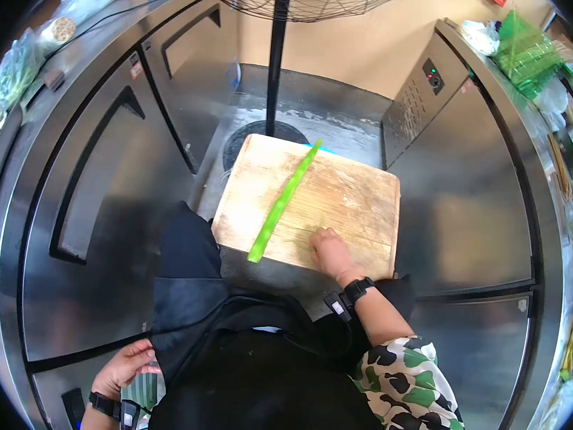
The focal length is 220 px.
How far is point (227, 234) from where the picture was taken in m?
0.523

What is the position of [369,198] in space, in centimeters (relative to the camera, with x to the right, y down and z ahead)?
(23.9, -4.7, 60.2)

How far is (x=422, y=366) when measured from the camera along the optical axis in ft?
0.697

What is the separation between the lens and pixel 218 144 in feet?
3.267

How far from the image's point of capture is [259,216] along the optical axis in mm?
544

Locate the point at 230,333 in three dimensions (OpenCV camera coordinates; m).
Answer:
(-0.108, 0.222, 0.363)

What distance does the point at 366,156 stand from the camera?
1192 millimetres

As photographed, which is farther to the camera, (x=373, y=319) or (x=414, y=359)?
(x=373, y=319)

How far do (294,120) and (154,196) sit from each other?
2.801ft

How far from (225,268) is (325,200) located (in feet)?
1.613

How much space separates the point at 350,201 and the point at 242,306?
38.6cm

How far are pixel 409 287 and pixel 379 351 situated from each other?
21.1 centimetres

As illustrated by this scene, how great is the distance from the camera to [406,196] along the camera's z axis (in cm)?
73.1

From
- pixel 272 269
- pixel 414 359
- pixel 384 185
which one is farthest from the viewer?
pixel 272 269

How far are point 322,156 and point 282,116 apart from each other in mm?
626

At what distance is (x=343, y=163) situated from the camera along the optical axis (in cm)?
62.7

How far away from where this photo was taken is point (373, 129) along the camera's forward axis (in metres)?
1.169

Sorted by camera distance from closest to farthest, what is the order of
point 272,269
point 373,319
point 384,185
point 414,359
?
point 414,359
point 373,319
point 384,185
point 272,269

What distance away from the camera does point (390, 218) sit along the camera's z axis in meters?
0.588

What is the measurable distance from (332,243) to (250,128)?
0.791 meters

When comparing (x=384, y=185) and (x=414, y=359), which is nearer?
(x=414, y=359)

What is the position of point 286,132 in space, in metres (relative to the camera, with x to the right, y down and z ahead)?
(-0.001, -0.421, 1.072)
